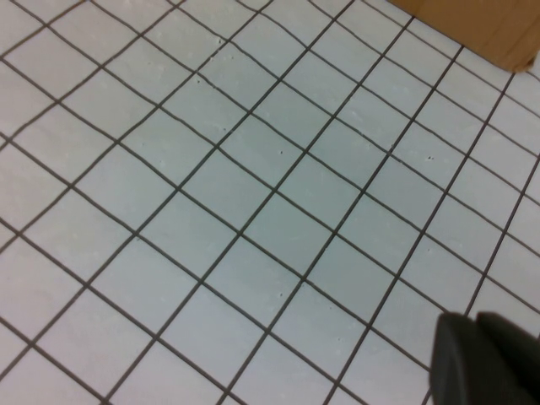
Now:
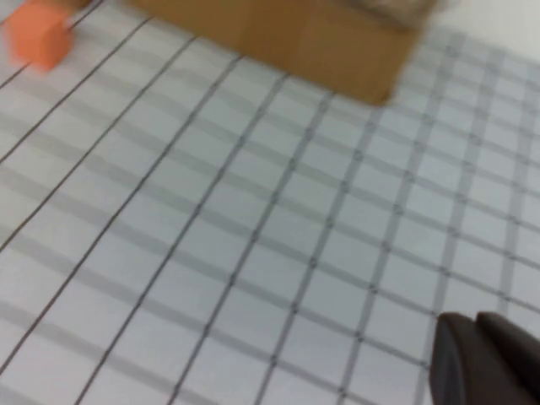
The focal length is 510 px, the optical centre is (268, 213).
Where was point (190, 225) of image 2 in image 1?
[287, 170]
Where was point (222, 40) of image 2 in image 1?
out of view
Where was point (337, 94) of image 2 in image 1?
[465, 50]
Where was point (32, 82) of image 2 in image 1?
out of view
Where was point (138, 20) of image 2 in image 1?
out of view
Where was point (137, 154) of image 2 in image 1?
[243, 81]
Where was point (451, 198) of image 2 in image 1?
out of view
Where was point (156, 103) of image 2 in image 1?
[270, 26]
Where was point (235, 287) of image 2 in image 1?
[325, 245]
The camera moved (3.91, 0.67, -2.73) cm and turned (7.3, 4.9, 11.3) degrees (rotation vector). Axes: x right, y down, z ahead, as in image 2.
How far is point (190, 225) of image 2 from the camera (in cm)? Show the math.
Same point in image 1: (287, 170)
Lens distortion: small
With the camera's turn undone = (287, 170) rotated by (-7.3, -4.9, -11.3) degrees = (241, 236)
Shift in x = 241 - 190 = 51 px
Pixels from centre = 241 - 268 = -27 px
Depth = (focal length * move right - pixels from centre * move ahead) / shift = (510 * 3.91 - (-27) * (-2.73)) / 51 = (1994.1 - 73.71) / 51 = 1920.39 / 51 = 37.7 cm
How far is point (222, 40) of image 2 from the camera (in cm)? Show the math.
Same point in image 1: out of view, so can't triangulate
Estimated depth ~ 48.4 cm
